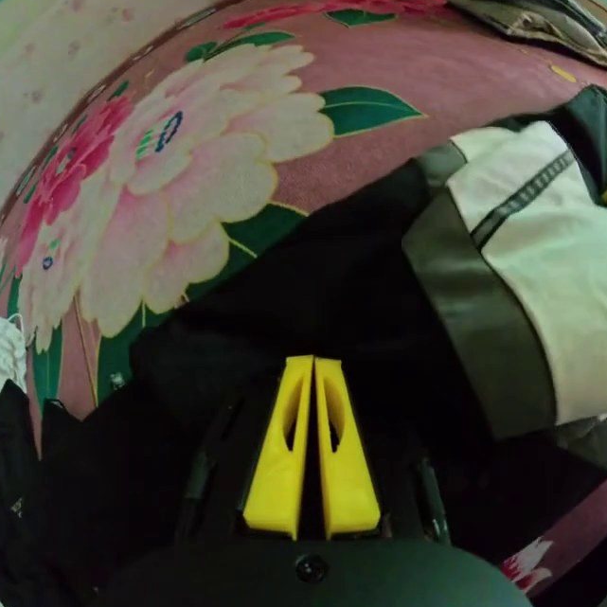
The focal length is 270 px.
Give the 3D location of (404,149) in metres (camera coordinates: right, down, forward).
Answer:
(0.113, -0.185, 0.279)

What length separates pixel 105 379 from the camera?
0.970 ft

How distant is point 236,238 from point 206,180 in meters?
0.130

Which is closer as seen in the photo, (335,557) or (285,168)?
(335,557)

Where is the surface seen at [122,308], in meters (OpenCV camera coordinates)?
(-0.248, -0.005, 0.322)

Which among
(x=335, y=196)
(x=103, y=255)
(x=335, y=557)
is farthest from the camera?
(x=103, y=255)

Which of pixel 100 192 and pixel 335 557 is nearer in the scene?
pixel 335 557

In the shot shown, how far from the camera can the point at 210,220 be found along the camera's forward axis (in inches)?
12.49

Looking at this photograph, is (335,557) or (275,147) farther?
(275,147)

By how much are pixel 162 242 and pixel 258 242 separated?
152 millimetres

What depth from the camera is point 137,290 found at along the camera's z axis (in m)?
0.322

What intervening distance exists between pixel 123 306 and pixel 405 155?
1.307ft

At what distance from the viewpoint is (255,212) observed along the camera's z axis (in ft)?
0.980

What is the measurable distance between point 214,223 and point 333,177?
0.483 ft

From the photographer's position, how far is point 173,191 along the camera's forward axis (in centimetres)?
36.7

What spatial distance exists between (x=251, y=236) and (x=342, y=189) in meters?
0.108

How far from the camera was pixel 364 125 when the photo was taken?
1.003ft

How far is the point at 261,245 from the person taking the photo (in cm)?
28.0

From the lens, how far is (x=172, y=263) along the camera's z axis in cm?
31.4

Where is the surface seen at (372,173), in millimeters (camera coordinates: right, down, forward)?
(73, -145, 276)

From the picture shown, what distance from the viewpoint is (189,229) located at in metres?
0.324

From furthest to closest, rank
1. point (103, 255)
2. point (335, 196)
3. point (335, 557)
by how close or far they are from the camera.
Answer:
1. point (103, 255)
2. point (335, 196)
3. point (335, 557)

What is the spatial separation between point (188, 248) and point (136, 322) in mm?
114
